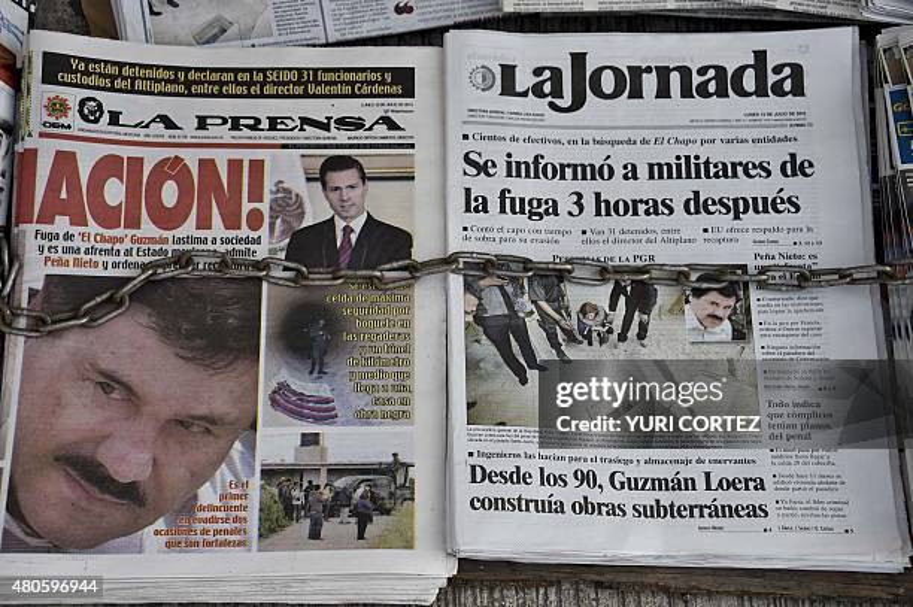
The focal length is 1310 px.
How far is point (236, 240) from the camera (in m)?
0.89
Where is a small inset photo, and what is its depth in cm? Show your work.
Pixel: (336, 491)
Opposite edges: (260, 495), (413, 486)
Size in the image = sqrt((413 - 260)^2 + (495 - 486)^2) = 153 px
Real size: about 9.9 cm
Depth = focal length * real size / size in the image = 1310 * 9.9 / 153 = 84.8 cm
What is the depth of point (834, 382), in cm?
86.4
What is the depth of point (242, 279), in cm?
87.7
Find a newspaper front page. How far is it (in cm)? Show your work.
Pixel: (661, 203)
Opposite edges: (630, 38), (697, 561)
Size in the image = sqrt((697 - 630)^2 + (561 - 38)^2) = 527 px
Real size: about 35.4 cm
Depth = focal length * real size / size in the image = 1310 * 35.4 / 527 = 88.0 cm
